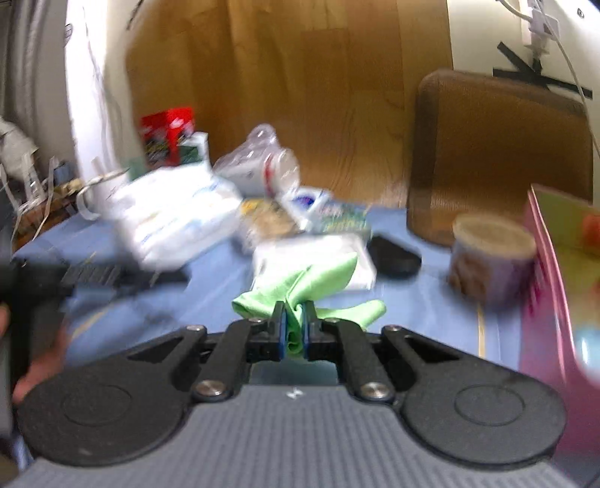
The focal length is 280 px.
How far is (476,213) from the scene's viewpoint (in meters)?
0.373

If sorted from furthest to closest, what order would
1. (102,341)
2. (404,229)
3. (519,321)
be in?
(404,229) → (102,341) → (519,321)

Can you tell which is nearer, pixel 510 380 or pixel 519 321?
pixel 510 380

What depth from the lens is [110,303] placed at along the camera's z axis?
240mm

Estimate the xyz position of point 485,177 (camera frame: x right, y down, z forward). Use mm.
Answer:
(311, -100, 362)

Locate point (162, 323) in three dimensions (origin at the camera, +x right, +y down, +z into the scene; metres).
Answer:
(-0.113, 0.072, 0.218)

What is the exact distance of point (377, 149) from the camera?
0.465 metres

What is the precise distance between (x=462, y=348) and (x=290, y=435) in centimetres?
18.1

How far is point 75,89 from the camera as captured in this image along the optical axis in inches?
21.74

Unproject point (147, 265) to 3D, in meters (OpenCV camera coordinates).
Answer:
(-0.152, 0.027, 0.266)

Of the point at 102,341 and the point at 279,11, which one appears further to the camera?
the point at 279,11

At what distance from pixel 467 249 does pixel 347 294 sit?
115mm

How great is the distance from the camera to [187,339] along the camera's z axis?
7.9cm

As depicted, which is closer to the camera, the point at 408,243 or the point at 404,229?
the point at 408,243

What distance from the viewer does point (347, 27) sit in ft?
1.232

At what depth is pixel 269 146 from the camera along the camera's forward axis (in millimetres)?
485

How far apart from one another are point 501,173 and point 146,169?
0.677m

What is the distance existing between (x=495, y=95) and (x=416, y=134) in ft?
0.529

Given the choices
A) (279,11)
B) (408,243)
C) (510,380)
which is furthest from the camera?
(279,11)

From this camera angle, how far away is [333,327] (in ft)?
0.309

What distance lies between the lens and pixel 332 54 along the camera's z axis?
412mm

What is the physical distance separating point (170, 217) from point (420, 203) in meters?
0.366

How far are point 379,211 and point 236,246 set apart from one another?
8.93 inches
